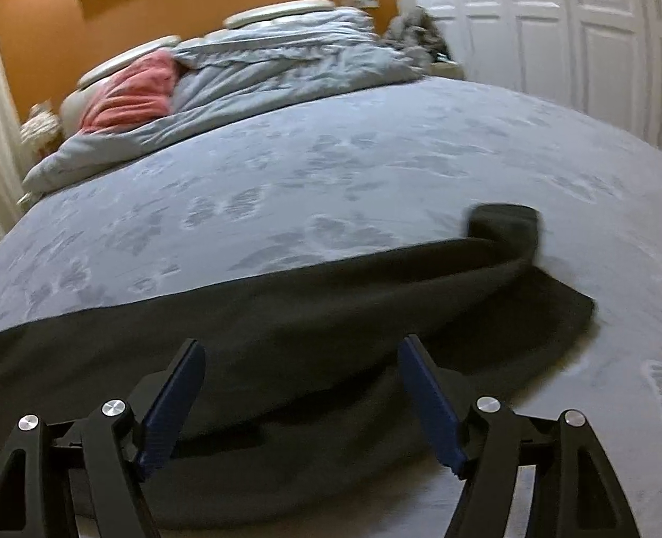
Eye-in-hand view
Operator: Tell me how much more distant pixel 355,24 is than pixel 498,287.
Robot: 0.965 m.
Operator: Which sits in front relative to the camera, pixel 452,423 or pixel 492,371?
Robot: Pixel 452,423.
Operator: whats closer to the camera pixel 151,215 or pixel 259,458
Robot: Pixel 259,458.
